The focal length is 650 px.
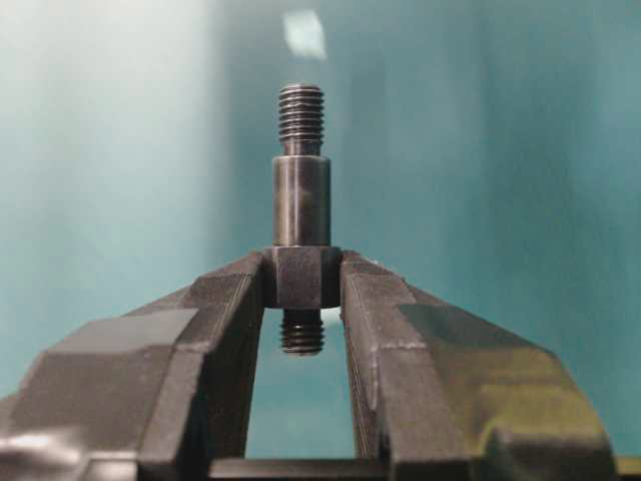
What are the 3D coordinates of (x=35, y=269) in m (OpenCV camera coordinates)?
(-0.089, 0.006, 0.207)

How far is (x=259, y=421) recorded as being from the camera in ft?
0.657

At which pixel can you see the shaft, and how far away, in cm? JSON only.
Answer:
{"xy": [301, 214], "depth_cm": 15.6}

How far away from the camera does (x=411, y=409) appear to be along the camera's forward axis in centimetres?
7.0

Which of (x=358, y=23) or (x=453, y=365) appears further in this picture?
(x=358, y=23)

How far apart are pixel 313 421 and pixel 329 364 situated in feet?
0.059

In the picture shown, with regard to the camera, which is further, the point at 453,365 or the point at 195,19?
the point at 195,19

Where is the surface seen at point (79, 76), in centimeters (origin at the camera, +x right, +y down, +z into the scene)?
(-8.0, -5.9, 22.1)

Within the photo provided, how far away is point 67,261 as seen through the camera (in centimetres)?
20.8

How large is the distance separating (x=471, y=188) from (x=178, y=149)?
98mm

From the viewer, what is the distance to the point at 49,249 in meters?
0.208

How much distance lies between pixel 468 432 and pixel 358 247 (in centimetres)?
14.8

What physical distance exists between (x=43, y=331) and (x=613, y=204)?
19.0 centimetres

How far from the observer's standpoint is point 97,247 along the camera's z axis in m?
0.209

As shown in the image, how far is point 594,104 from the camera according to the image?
22.4 centimetres

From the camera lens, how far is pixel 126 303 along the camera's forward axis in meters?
0.205

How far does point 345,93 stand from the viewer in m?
0.222
